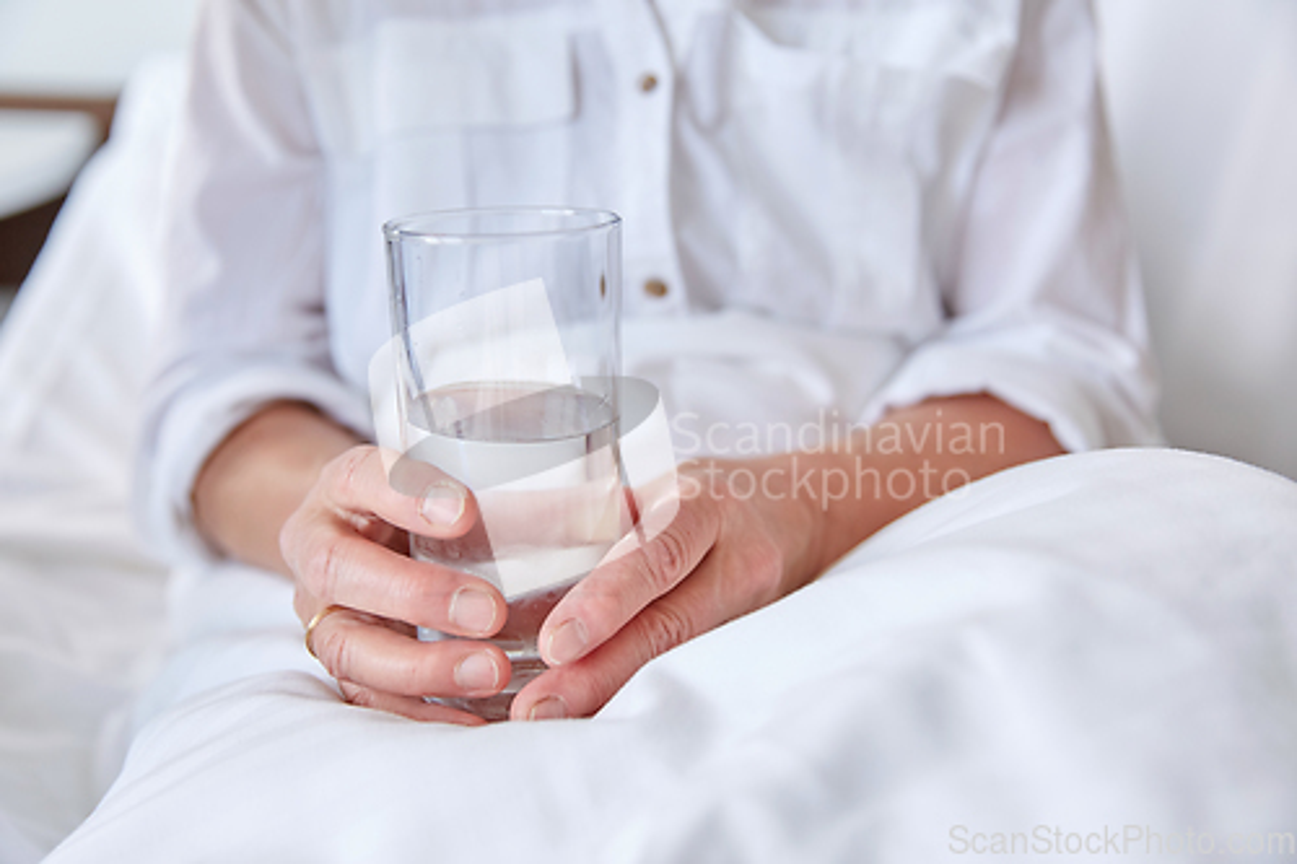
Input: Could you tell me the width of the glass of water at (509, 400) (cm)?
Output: approximately 6 centimetres
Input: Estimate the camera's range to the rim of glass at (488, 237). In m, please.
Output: approximately 0.36 metres
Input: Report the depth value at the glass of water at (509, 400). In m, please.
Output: approximately 0.37 metres
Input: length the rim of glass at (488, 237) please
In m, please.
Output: approximately 0.07 metres
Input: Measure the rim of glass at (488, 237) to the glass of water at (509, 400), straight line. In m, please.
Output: approximately 0.04 metres
